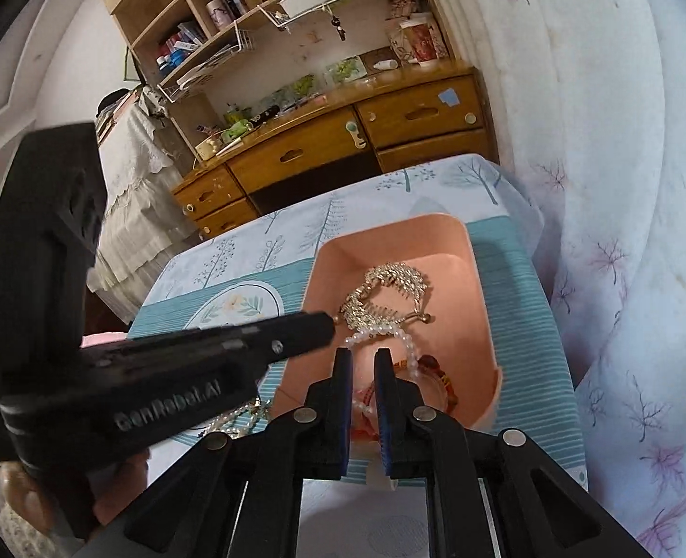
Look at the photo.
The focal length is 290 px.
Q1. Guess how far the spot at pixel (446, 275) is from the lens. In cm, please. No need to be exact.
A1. 22 centimeters

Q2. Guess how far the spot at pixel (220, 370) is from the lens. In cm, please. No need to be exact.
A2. 7 centimeters

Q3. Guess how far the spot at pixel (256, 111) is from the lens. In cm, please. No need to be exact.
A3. 127 centimeters

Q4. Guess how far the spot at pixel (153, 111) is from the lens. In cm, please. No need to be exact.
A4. 97 centimeters

